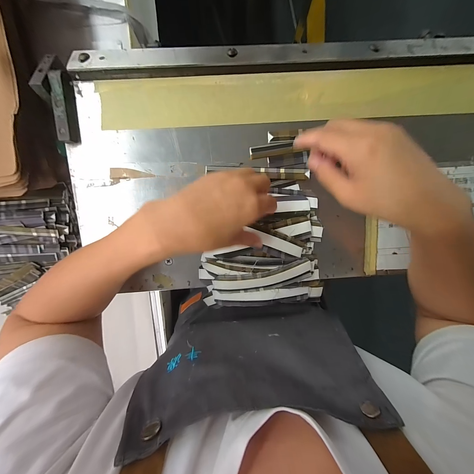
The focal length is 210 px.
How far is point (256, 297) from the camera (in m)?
0.293
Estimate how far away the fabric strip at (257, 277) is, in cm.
28.9
